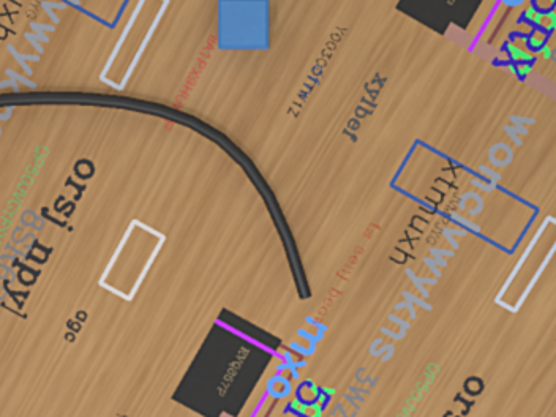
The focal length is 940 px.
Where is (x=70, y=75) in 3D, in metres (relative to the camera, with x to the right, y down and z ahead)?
(-0.093, -0.060, 0.420)

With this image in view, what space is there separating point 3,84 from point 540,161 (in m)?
0.244

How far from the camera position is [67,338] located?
1.436 ft

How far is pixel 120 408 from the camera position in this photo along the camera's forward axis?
44.2cm

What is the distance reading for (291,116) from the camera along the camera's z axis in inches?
16.63

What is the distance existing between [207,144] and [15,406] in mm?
156

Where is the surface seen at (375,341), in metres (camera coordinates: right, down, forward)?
(0.045, 0.062, 0.438)

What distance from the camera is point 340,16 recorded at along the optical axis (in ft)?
1.365

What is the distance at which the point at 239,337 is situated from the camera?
437mm

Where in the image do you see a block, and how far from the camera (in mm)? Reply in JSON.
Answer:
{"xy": [242, 22], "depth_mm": 394}

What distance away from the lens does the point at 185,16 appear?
0.416 m

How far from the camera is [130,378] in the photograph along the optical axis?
1.445ft

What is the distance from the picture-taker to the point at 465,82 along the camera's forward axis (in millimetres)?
420
